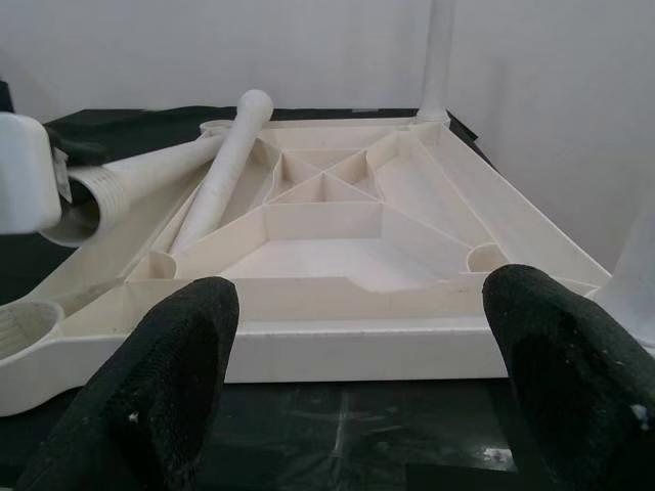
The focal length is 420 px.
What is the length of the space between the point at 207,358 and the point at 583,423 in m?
0.066

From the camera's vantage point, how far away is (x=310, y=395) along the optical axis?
0.214 metres

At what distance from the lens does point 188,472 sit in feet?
0.230

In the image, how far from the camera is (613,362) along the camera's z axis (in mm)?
62

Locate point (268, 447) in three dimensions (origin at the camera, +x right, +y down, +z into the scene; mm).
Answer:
(-27, 96, 191)

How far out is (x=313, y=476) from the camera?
180 mm

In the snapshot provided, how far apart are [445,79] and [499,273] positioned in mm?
599

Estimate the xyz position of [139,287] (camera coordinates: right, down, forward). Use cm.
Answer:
(-10.7, 2.7, 23.5)

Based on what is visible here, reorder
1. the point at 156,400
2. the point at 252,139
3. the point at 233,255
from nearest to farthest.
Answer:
the point at 156,400 → the point at 233,255 → the point at 252,139

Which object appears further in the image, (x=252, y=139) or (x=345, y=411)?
(x=252, y=139)

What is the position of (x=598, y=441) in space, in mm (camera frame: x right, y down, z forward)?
(41, 30, 62)

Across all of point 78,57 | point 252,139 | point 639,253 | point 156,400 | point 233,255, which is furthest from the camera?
point 78,57

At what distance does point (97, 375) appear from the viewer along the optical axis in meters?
0.064

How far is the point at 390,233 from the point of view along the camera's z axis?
1.084 feet

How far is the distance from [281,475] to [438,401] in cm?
8.5

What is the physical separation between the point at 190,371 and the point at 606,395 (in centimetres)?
6.6

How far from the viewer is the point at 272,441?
19.4 centimetres

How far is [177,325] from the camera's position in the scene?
0.240ft

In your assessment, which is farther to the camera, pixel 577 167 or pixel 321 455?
pixel 577 167

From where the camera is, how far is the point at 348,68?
80.8 cm

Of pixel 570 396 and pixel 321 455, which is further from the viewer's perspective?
pixel 321 455

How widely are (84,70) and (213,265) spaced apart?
0.774 meters
